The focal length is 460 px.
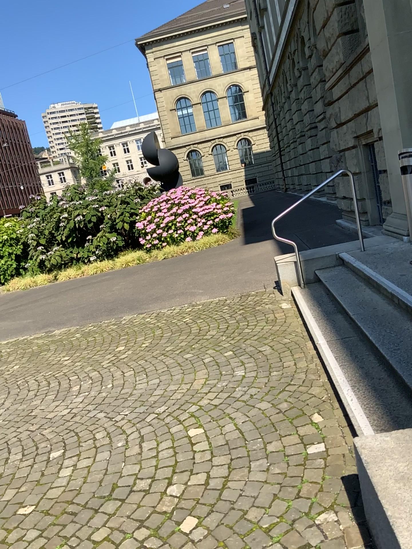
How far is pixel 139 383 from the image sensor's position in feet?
12.9

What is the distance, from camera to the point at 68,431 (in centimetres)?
330

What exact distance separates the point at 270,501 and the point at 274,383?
51.0 inches

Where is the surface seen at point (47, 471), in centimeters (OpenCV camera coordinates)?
(-98, 127, 285)

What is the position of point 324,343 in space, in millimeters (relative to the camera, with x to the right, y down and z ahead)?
(991, 622, 3811)

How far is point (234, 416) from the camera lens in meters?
3.08

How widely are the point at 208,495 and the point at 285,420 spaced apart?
76cm

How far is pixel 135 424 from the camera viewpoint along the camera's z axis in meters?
3.22

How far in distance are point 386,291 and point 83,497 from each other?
2.90 meters

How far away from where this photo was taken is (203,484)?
2412mm

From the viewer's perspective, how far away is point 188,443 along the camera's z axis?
9.34 feet

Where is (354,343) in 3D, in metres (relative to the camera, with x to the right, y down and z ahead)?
(1.16, 0.58, 3.57)

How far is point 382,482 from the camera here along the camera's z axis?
1.54m

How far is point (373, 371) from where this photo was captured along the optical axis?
3039 mm

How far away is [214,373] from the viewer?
3.87 metres

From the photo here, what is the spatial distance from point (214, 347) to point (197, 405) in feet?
3.81
